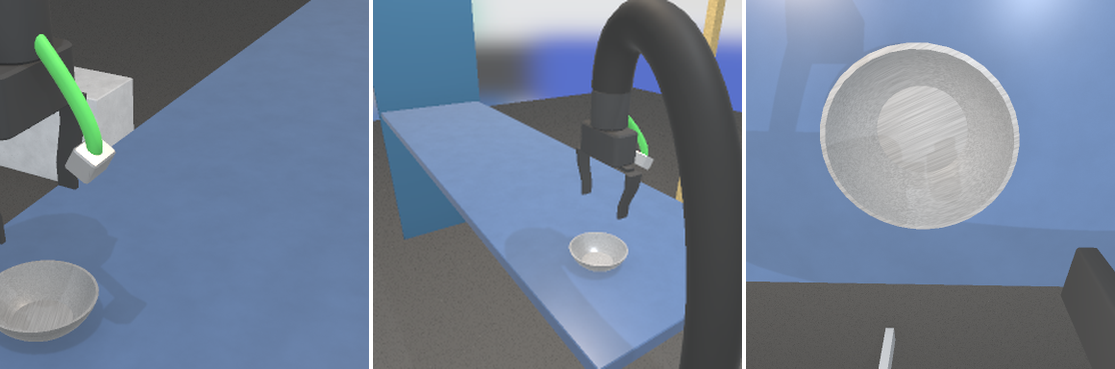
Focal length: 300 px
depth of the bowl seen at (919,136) 21.0 cm.
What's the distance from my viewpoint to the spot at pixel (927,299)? 143.8 cm.
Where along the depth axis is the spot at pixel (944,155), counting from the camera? 21.7 cm.
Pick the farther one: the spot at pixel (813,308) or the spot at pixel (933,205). The spot at pixel (813,308).
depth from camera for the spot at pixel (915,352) 165.6 cm.
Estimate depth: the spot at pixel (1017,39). 18.2 cm.
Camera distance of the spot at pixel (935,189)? 22.1 cm.
